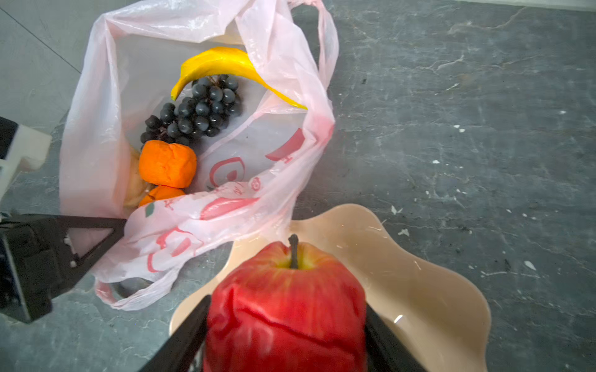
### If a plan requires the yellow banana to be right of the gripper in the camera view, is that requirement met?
no

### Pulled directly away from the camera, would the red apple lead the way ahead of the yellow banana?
no

